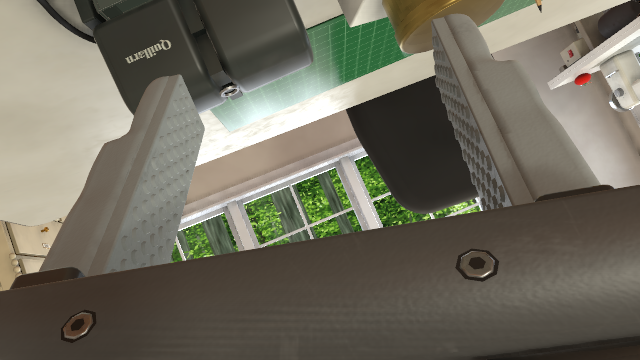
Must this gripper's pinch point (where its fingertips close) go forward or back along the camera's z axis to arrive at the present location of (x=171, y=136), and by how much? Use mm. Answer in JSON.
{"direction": "back", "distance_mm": 18}

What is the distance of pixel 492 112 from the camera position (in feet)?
0.33

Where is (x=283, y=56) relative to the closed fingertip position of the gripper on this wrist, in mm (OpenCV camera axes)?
(-29, -78, 301)

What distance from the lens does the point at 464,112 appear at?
0.11 m

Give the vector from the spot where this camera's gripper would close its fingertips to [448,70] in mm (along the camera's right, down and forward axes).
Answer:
(33, 4, -30)

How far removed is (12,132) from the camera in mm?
658

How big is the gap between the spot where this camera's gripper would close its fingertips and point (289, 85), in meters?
0.76

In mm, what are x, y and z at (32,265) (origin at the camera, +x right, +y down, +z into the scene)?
(-1011, 301, 1816)

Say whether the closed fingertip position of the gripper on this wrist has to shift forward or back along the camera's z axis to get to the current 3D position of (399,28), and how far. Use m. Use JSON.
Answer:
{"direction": "forward", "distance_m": 0.274}

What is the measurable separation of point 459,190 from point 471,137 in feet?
4.18

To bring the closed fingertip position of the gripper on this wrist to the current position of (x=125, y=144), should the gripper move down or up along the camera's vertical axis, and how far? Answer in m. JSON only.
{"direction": "down", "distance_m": 0.021}

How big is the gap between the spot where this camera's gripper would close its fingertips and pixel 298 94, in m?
0.83

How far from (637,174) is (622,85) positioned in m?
1.09

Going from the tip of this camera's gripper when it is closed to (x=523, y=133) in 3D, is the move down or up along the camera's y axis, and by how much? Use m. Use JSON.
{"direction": "down", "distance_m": 0.021}

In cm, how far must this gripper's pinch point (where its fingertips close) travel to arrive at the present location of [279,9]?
30.8

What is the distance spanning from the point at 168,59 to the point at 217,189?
257.9 centimetres

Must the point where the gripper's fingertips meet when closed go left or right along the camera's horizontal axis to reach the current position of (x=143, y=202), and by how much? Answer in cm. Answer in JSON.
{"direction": "left", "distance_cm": 3.5}

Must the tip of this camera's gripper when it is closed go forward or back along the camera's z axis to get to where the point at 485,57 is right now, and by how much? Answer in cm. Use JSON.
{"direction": "back", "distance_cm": 3.2}

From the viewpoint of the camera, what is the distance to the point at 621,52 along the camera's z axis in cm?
240.4

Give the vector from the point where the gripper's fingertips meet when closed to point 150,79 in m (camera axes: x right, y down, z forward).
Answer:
(-0.141, -0.056, 0.289)
